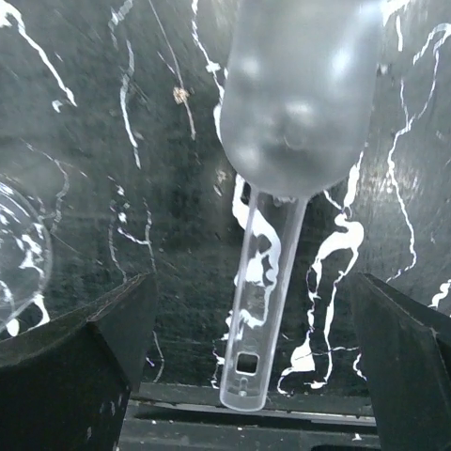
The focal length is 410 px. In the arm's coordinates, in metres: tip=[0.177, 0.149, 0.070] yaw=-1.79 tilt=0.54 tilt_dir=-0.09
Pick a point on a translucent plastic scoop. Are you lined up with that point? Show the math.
Translucent plastic scoop: pixel (306, 41)
Going straight down, the gripper lands at: (261, 231)
Error right in the image ≈ 0.019 m
Error up in the image ≈ 0.084 m
Image right, in the arm's axes = (cos(yaw), sin(yaw)) = (cos(-1.79), sin(-1.79)) = (-0.217, -0.976)
Image up, in the arm's axes = (-sin(yaw), cos(yaw)) = (0.976, -0.217)
Move = error right · image right + error up · image up = 0.019 · (-0.217, -0.976) + 0.084 · (0.976, -0.217) = (0.078, -0.037) m
Target = tip + move = (0.177, 0.149) + (0.078, -0.037) = (0.255, 0.112) m
Length of the move = √(0.078² + (-0.037)²) = 0.086 m
Lined up (within 0.02 m)? 0.086 ≥ 0.02, so no
